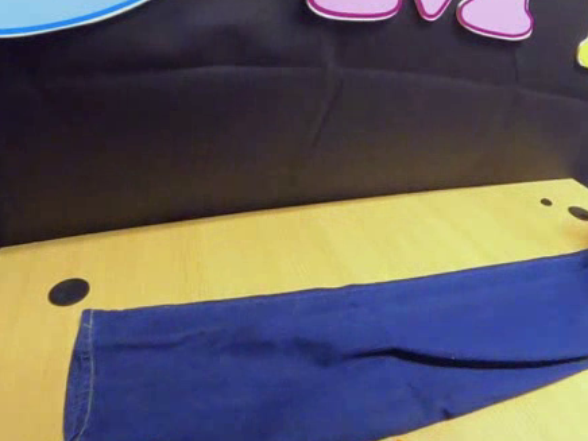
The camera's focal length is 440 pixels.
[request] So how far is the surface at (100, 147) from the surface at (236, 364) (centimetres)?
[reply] 31.4 centimetres
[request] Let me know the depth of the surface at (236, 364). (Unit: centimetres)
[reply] 37.0 centimetres
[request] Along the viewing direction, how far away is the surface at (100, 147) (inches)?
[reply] 18.0 inches
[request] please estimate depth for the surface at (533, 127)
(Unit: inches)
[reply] 25.9 inches
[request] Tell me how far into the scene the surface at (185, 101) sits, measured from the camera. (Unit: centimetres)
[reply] 44.9 centimetres
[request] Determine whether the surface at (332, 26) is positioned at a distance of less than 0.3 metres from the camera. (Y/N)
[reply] N
